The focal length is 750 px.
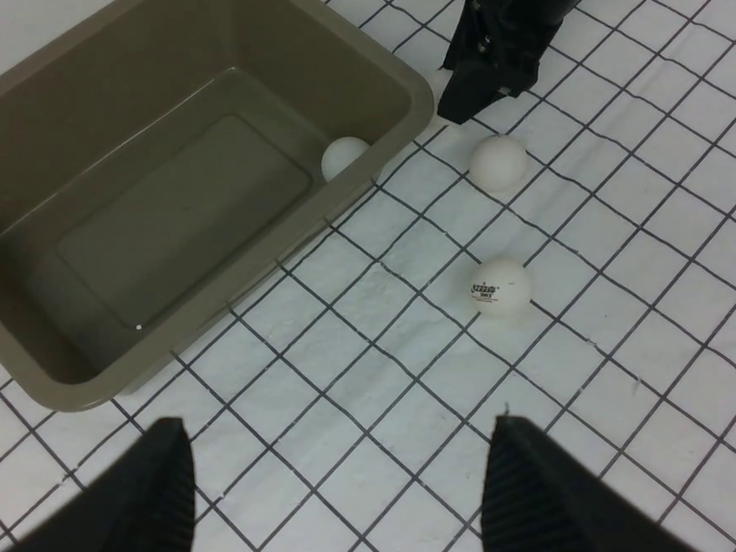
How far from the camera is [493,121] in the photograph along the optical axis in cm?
58.9

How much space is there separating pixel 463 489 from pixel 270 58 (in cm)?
34.9

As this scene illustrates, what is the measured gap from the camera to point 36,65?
489 millimetres

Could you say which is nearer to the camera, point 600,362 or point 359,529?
point 359,529

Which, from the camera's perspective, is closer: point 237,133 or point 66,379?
point 66,379

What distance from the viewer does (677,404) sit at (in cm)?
48.4

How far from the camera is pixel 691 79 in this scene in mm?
609

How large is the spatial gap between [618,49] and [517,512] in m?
0.593

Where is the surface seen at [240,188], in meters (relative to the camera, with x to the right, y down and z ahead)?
(-0.096, -0.066, 0.561)

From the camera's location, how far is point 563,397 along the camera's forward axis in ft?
1.588

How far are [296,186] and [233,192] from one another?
1.86 inches

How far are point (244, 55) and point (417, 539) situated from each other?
390 millimetres

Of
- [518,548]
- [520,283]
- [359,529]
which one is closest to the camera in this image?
[518,548]

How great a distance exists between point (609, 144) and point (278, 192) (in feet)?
0.820

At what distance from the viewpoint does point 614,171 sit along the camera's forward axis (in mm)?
567

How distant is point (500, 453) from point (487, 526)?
15 mm

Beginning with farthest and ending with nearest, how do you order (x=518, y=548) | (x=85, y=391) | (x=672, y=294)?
1. (x=672, y=294)
2. (x=85, y=391)
3. (x=518, y=548)

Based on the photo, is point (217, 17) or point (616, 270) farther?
point (217, 17)

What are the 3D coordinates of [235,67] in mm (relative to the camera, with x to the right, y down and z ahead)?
(-109, -171, 616)

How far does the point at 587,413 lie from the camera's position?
480 millimetres

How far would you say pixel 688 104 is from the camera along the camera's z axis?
598 millimetres

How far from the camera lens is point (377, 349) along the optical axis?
1.637 feet

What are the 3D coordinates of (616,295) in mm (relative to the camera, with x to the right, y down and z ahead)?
(166, 13, 518)
